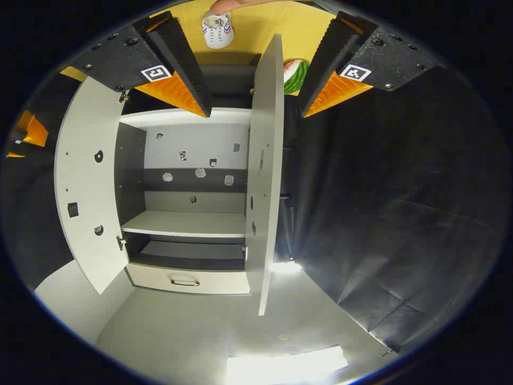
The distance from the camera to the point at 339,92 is 9.1 cm.
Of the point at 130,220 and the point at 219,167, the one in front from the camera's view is the point at 130,220.
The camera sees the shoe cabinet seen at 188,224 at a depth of 59.0 cm.
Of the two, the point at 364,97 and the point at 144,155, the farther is the point at 144,155.
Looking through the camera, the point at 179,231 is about 51.6 cm away.
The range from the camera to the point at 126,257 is 45.7 cm.
